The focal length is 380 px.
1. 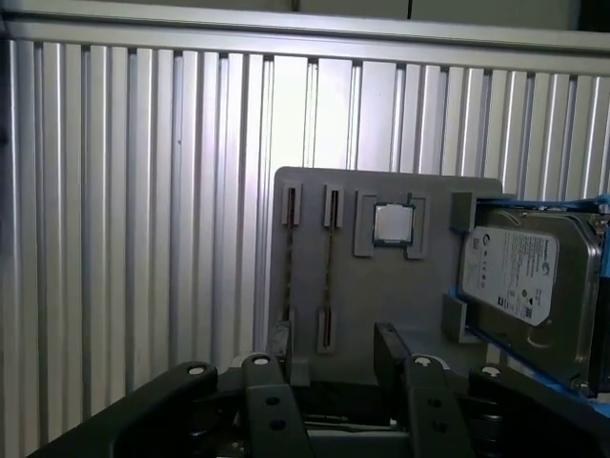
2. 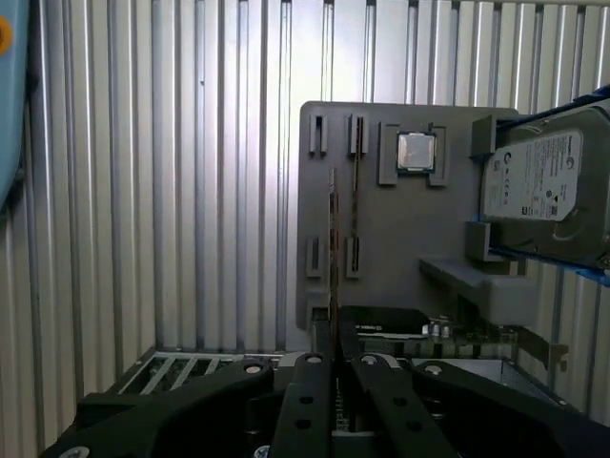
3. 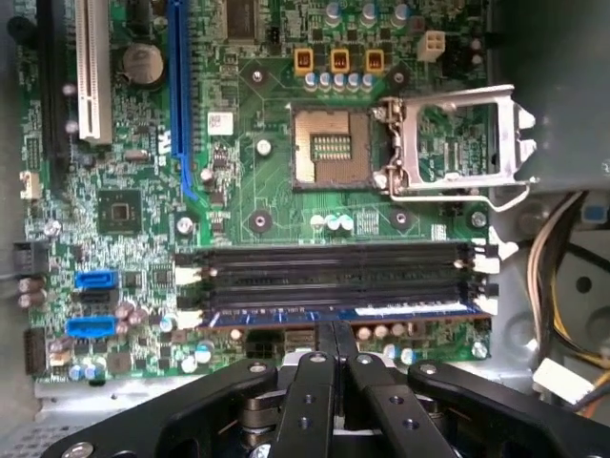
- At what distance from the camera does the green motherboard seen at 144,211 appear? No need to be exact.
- It's 19 cm away.
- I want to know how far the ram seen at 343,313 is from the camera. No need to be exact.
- 19 cm or so.
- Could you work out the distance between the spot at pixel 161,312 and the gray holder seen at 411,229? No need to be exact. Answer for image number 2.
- Somewhere around 25 cm.
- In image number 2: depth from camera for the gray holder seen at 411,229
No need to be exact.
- Approximately 35 cm.
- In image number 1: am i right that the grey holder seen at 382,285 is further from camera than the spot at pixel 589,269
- yes
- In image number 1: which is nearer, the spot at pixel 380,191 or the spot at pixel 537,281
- The spot at pixel 537,281 is closer.
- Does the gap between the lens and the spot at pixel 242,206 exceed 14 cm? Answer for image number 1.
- yes
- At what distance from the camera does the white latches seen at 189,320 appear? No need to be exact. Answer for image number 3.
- Maybe 18 cm.
